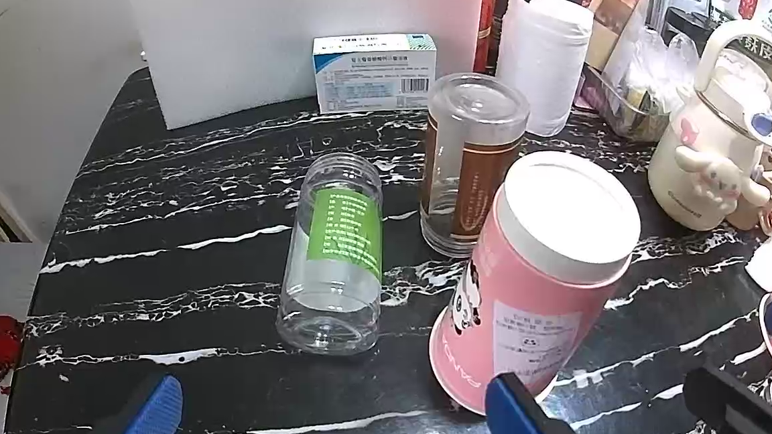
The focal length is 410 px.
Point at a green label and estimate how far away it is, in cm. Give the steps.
Pixel: (344, 232)
Opposite edges: (311, 228), (380, 236)
Apparent span = √((380 - 311)² + (236 - 228)²) = 69 px
Physical span ≈ 4.4 cm
Depth = focal length × physical span / apparent span = 410 × 4.4 / 69 = 26.1 cm
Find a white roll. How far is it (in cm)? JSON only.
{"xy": [545, 33], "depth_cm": 29.5}
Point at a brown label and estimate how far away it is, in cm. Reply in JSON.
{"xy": [485, 165], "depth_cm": 21.9}
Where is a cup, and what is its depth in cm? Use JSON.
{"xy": [560, 235], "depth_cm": 13.0}
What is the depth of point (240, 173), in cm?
37.1
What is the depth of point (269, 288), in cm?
29.1
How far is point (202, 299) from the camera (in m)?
0.289
